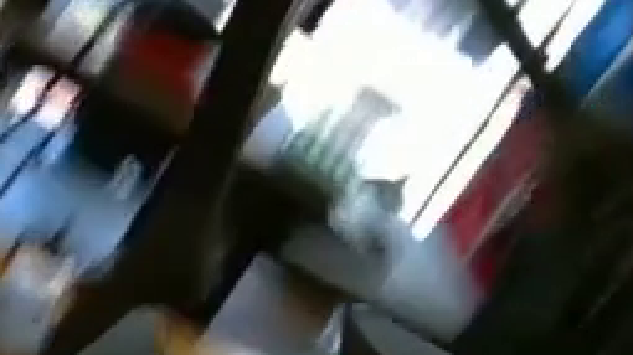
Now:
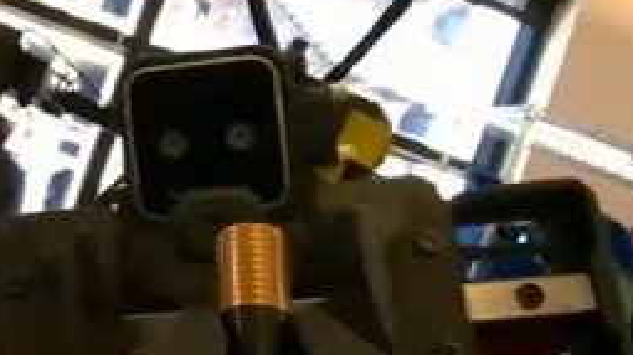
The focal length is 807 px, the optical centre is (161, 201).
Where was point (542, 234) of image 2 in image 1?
moved
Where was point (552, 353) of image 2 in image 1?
moved
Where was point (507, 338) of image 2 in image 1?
moved
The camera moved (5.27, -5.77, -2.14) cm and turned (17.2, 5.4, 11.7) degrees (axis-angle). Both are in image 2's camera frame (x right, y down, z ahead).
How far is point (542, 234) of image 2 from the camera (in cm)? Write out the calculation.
In image 1: it moved, so can't triangulate
Depth by eye ≈ 20.3 cm
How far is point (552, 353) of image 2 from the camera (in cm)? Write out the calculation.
In image 1: it moved, so can't triangulate
Depth by eye ≈ 19.3 cm
